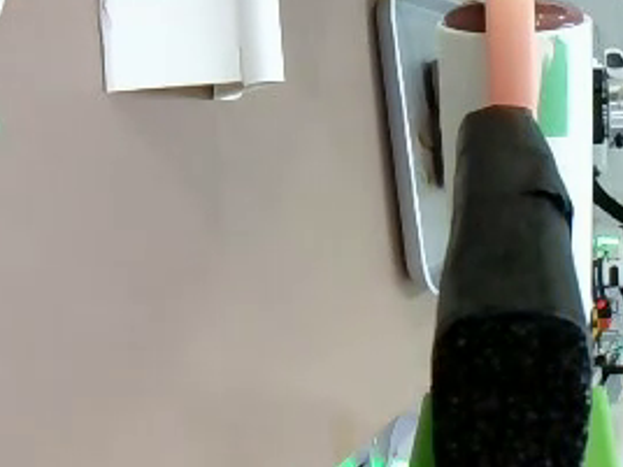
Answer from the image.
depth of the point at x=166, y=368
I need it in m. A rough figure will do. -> Depth: 0.55 m.
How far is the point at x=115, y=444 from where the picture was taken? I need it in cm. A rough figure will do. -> About 50 cm.
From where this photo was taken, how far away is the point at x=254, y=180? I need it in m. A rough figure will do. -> 0.67 m or so.
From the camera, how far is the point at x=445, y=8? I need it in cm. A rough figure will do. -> About 106 cm from the camera.
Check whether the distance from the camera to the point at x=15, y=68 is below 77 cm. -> yep
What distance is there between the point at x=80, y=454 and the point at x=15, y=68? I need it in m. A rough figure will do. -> Best guess: 0.22 m.
